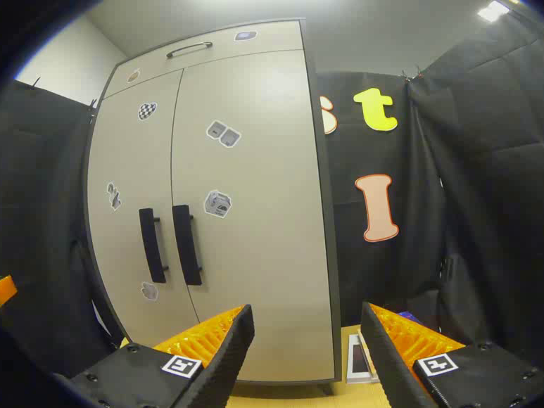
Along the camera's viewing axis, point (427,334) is 78 millimetres out.
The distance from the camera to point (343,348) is 597 millimetres.
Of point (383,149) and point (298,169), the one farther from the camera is point (383,149).
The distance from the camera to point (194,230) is 367 millimetres.
